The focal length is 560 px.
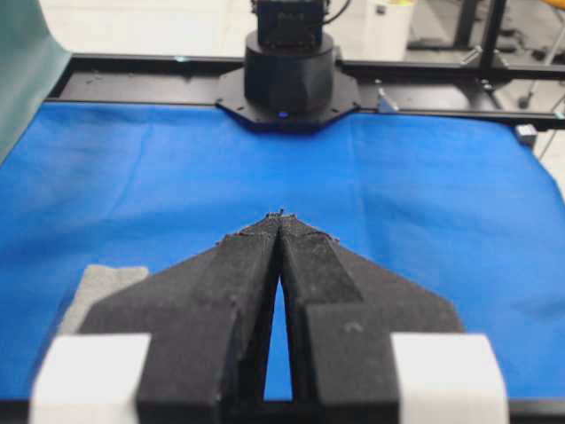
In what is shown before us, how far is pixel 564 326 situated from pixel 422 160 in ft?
1.96

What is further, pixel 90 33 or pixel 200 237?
pixel 90 33

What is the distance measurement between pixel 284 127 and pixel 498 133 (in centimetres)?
27.5

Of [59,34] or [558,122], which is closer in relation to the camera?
[558,122]

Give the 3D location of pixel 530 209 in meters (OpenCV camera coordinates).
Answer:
(0.258, -0.002, 0.588)

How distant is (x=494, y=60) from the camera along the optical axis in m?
0.91

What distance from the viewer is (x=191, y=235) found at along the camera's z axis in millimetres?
555

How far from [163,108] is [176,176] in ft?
0.53

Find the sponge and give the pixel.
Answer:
(101, 283)

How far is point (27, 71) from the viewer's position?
0.75 m

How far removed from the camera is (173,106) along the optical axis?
0.77 metres

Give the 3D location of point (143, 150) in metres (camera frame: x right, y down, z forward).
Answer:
(-0.170, -0.075, 0.687)

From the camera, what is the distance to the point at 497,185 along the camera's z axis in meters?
0.62

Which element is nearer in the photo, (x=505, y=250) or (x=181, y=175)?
(x=505, y=250)

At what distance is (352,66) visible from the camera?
0.88 m

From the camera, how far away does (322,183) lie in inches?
24.79

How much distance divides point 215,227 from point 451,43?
2605mm

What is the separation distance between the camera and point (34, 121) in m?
0.74
